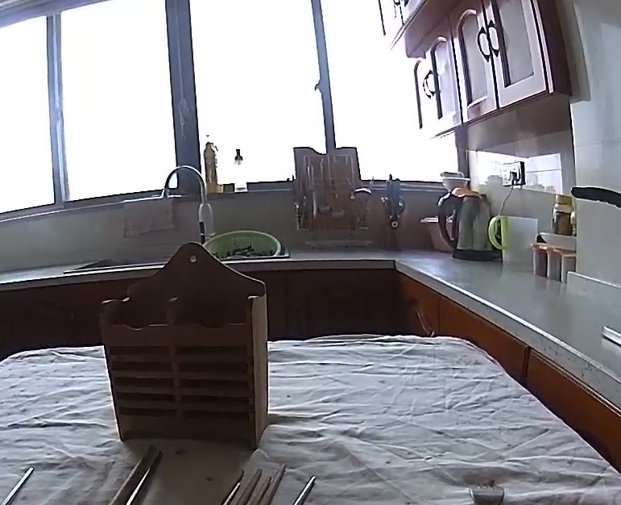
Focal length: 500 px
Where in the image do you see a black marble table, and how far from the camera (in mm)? I don't see any black marble table in this image.
What depth would a depth sensor at the camera report for the spot at pixel <80, 326>? Use a full sentence. The camera is separated from the spot at pixel <80, 326> by 1576 mm.
Give the 3D distance separating the spot at pixel <528, 457> and the spot at pixel <374, 431>. Use a full sentence. A string stretched from the spot at pixel <528, 457> to the spot at pixel <374, 431> would measure 153 mm.
Locate the slatted brown wooden utensil holder and estimate the distance from the camera (mm). <184, 354>, 426 mm
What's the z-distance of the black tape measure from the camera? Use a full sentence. I can't answer that: there isn't a black tape measure in the photo.
